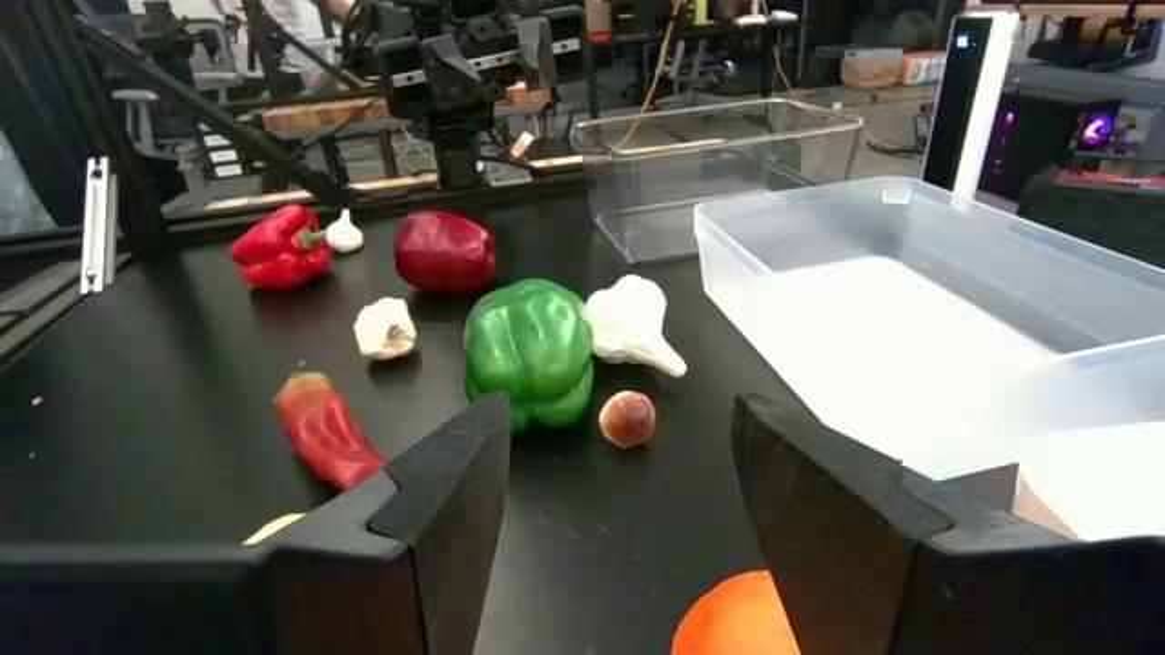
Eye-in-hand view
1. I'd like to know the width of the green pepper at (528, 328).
I'd say 6.5 cm.
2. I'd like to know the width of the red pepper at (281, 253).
I'd say 7.5 cm.
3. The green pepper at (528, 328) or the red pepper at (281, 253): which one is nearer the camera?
It looks like the green pepper is nearer.
